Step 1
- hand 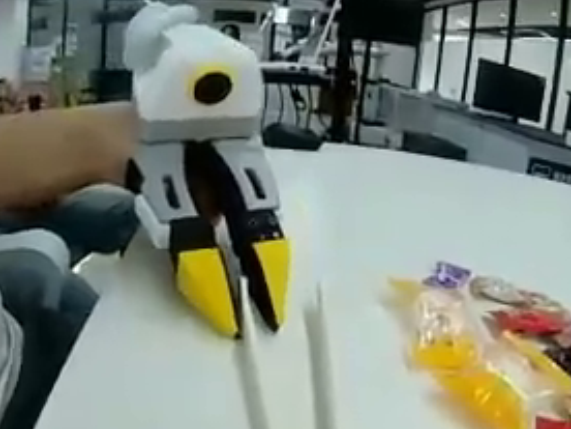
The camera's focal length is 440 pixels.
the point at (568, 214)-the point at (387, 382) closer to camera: The point at (387, 382).
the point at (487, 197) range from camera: 0.56 metres.
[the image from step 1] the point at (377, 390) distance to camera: 0.18 metres.
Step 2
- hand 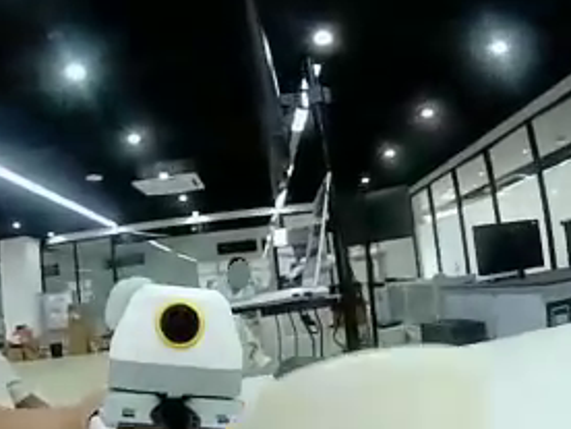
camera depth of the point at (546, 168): 3.93 metres.
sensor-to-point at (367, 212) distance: 3.01 metres.
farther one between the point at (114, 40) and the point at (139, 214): The point at (139, 214).
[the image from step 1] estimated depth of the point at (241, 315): 0.22 metres.
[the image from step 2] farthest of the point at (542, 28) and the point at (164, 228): The point at (164, 228).
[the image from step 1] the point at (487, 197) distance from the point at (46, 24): 6.10 metres.
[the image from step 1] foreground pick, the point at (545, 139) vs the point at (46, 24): The point at (545, 139).
